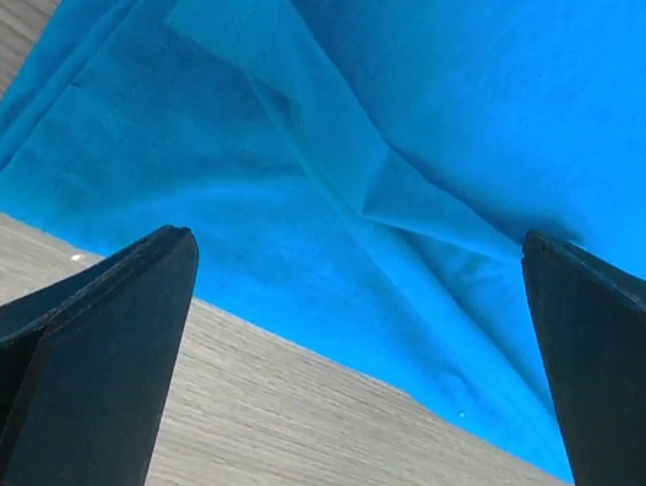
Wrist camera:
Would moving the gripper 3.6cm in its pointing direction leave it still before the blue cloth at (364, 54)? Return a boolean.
True
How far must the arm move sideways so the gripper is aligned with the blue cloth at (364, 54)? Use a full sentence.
With respect to the gripper tips, the lateral displacement of the blue cloth at (364, 54) is 0.2cm right.
